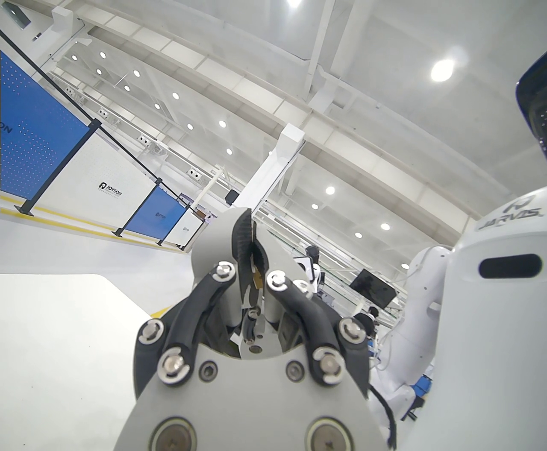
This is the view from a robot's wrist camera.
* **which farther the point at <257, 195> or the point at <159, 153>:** The point at <159, 153>
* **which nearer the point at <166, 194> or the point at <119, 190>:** The point at <119, 190>
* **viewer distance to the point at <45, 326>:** 0.35 meters
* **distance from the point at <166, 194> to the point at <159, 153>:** 3.12 meters
